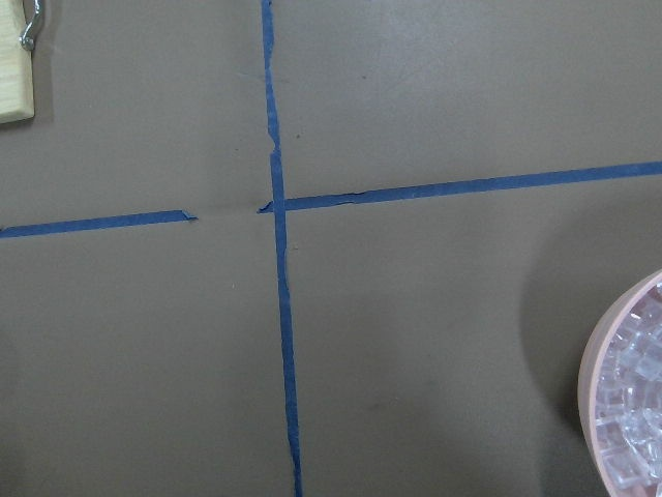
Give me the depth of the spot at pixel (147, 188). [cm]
42.3 cm
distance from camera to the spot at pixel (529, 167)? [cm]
38.4 cm
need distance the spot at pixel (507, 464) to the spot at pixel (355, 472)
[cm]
12.0 cm
